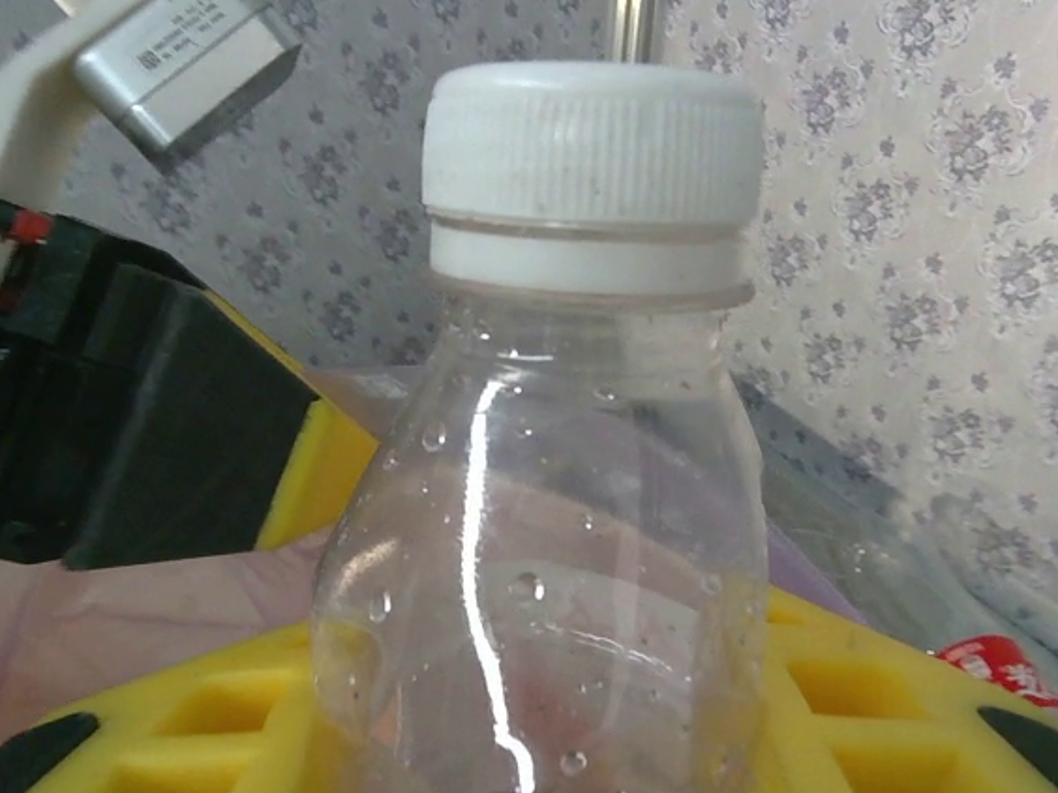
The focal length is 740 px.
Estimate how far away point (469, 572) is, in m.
0.062
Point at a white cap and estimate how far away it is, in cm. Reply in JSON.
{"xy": [578, 177], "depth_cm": 6.3}
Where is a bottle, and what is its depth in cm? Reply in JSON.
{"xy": [541, 597], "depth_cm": 6.1}
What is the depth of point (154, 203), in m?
0.523
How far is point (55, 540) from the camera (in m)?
0.139
